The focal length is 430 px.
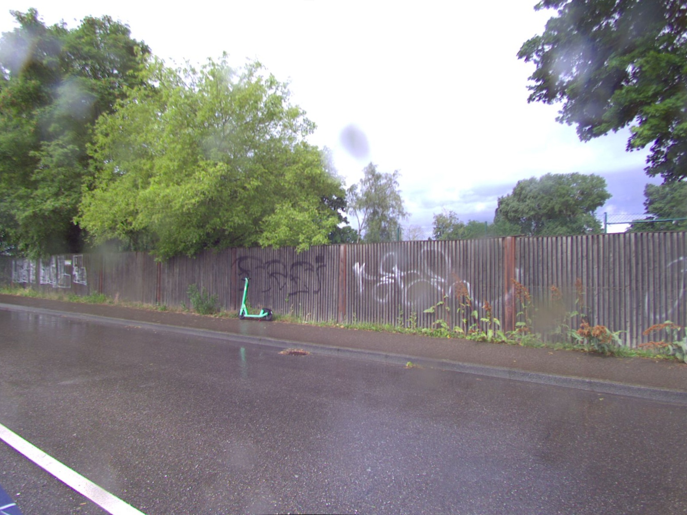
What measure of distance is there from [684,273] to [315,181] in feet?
33.7

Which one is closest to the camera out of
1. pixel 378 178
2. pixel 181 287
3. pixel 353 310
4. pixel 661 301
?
pixel 661 301

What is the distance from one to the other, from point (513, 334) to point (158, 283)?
12036 millimetres

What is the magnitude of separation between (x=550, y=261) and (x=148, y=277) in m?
13.3

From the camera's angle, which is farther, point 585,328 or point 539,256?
point 539,256

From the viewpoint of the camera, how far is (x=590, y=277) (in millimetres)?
8138

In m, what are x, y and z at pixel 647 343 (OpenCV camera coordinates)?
(5.10, 1.41, 7.63)

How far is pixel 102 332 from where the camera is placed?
1701cm

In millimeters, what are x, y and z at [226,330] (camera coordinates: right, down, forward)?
(-3615, 2195, 12986)

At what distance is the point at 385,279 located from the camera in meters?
10.3

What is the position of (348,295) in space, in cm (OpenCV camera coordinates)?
(11, 94, 1081)

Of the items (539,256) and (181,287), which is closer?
(539,256)

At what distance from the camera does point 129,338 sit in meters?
16.1

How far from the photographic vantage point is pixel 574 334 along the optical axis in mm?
8092

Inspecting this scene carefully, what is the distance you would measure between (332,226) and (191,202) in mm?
4026

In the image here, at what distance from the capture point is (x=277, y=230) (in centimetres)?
1232

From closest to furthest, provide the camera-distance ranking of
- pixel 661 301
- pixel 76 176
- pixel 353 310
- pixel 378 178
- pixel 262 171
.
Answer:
pixel 661 301
pixel 353 310
pixel 262 171
pixel 76 176
pixel 378 178

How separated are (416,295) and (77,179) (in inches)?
587

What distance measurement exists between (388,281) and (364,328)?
1205mm

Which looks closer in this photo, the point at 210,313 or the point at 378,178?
the point at 210,313

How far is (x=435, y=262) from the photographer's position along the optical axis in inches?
382

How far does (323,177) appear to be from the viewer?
41.3 ft

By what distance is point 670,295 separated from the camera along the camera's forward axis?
7.57 meters
